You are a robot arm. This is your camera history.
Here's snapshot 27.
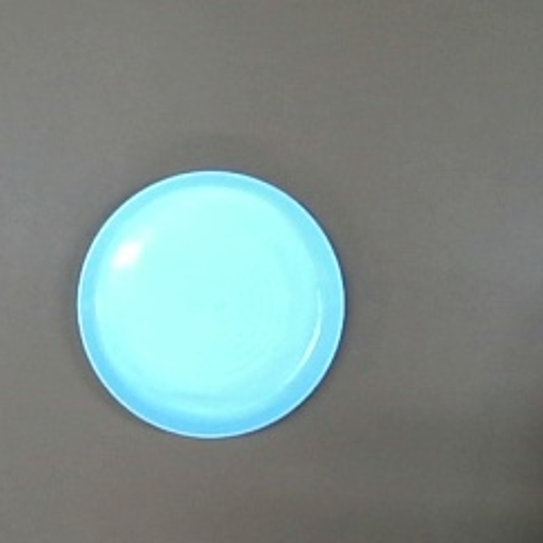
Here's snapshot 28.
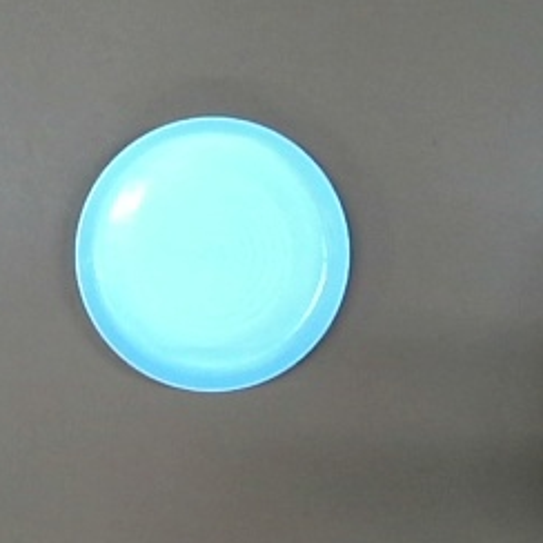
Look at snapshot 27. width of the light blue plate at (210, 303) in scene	7 in
